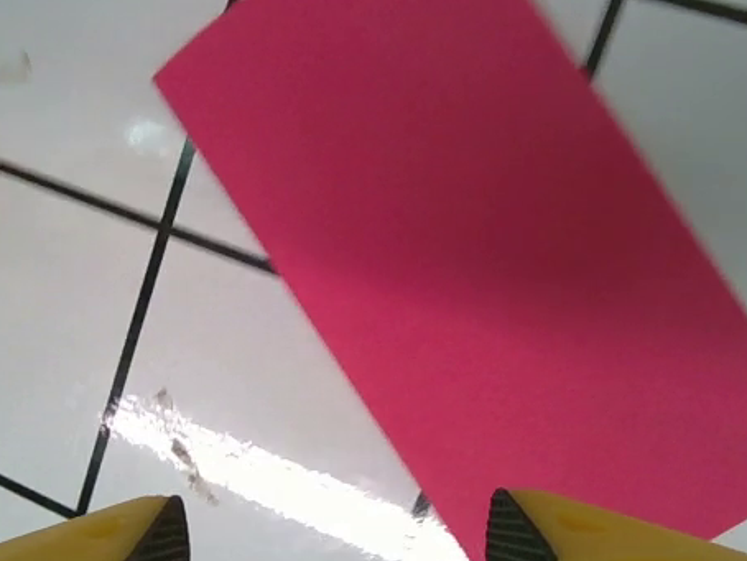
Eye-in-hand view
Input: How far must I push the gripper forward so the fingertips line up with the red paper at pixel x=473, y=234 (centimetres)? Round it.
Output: 10 centimetres
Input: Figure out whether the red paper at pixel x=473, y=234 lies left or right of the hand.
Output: right
